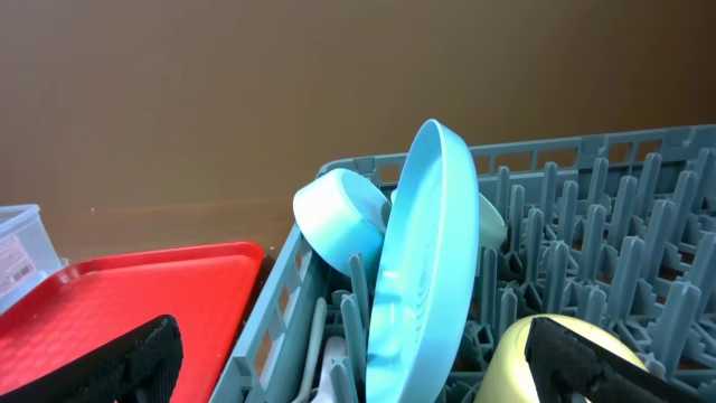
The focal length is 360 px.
**Question:** Quick check: how far is the spot at [386, 101] from the cup at [506, 372] in mm?
**Answer:** approximately 460mm

**Question:** I want the one farther from the camera, the cup at [506, 372] or the spot at [484, 110].
**Answer:** the spot at [484, 110]

**Question:** Say the depth of the spot at [538, 121]. I need it in mm.
**Answer:** approximately 544mm

**Question:** I'm trying to tell which is farther from the camera, the spot at [214, 374] or the spot at [228, 289].
**Answer:** the spot at [228, 289]

